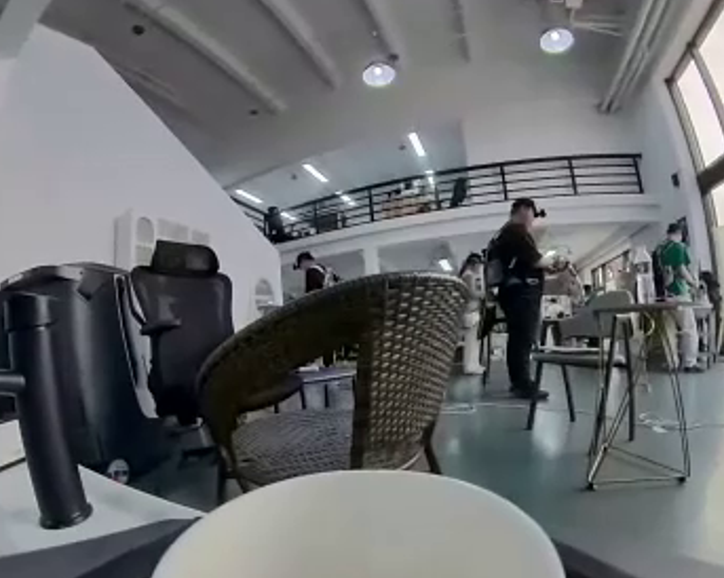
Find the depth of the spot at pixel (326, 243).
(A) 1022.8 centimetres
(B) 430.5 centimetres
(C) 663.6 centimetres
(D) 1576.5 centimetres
C
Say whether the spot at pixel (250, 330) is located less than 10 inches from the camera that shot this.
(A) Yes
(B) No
B
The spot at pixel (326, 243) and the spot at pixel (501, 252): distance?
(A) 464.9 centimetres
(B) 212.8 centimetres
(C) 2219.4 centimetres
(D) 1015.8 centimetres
A
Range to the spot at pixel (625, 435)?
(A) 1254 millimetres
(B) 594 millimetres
A
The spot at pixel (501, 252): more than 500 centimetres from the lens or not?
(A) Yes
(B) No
B
